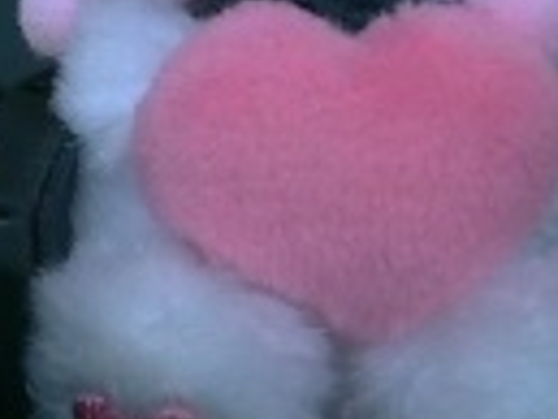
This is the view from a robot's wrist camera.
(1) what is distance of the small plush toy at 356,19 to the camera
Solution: 0.080 m.
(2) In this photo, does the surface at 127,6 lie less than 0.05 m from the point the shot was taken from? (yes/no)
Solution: No.
